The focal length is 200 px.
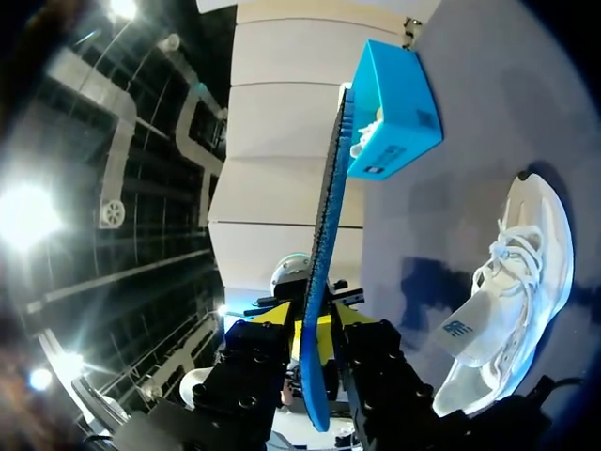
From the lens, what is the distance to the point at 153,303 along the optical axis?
3.973 m

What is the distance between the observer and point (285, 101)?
160.9 cm

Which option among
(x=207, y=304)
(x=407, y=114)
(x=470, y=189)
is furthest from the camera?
(x=207, y=304)

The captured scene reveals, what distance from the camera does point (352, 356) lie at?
69 millimetres

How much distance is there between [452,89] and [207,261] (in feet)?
24.702

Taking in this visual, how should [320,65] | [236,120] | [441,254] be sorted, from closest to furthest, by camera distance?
1. [441,254]
2. [320,65]
3. [236,120]

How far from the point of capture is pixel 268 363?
0.061m

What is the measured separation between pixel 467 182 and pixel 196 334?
26.519 feet

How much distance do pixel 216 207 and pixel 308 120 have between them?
1.186 metres

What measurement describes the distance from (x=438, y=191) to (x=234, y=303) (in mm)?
2114

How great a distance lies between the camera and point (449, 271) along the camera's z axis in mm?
305

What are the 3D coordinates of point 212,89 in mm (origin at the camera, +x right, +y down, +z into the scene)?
(-3393, -4759, 4743)

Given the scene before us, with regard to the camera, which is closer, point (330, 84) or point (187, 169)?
point (330, 84)

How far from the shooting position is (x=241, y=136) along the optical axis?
175.2 centimetres

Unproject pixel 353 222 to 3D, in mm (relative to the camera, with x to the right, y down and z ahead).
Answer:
(338, -75, 1645)

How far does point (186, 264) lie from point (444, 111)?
6.891 m

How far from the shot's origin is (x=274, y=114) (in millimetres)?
1662

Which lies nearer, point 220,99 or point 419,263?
point 419,263

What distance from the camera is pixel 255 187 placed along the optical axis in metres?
1.709

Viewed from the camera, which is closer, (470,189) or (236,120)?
(470,189)

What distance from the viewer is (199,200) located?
18.944 ft

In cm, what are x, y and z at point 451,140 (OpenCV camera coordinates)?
(26.8, -17.6, 28.6)

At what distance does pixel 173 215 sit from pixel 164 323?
3355mm
